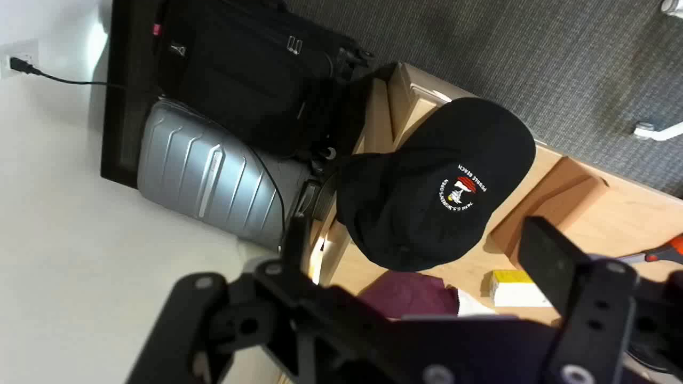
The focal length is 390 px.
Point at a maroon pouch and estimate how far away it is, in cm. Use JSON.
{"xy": [411, 295], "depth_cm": 63.9}
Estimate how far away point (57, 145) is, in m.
1.105
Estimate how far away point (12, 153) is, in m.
0.953
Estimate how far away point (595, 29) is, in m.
1.144
